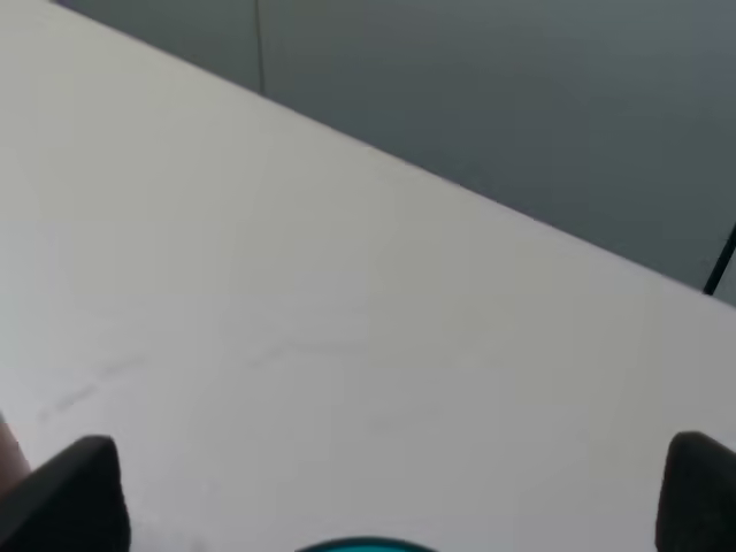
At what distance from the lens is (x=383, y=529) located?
8.71 inches
